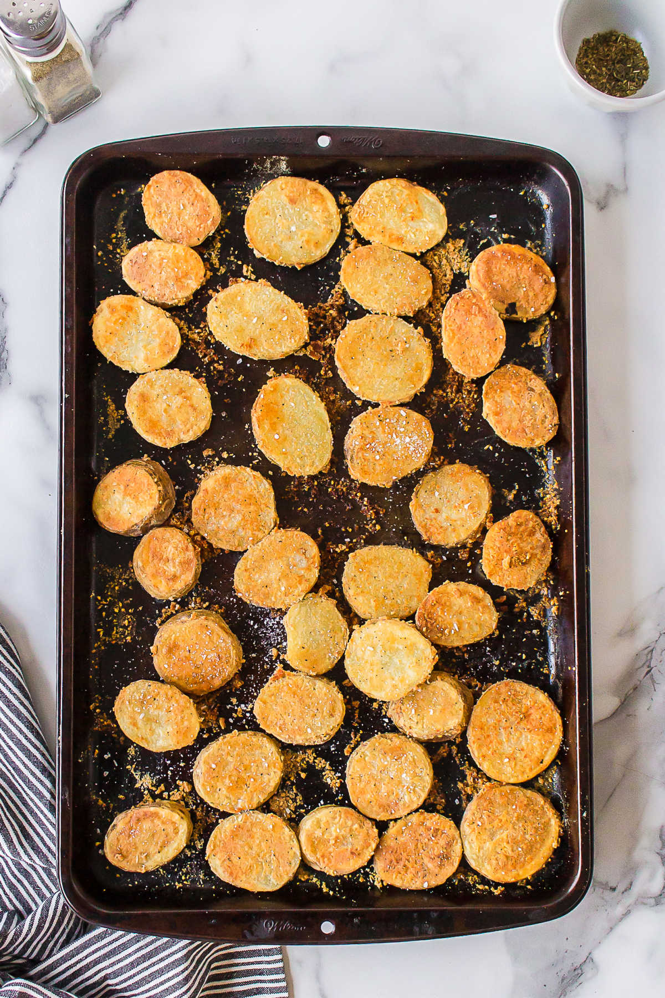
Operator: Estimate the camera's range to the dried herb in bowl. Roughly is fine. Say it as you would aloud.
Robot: six hundred three millimetres
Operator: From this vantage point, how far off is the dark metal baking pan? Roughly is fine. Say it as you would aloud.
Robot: five hundred eighty-seven millimetres
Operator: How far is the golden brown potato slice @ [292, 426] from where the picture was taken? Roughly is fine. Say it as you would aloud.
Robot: five hundred seventy-seven millimetres
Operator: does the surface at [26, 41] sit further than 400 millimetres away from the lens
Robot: yes
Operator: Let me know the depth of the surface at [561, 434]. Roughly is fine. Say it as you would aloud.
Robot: five hundred eighty-four millimetres
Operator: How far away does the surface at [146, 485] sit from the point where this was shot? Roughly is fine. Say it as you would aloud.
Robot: five hundred sixty-six millimetres
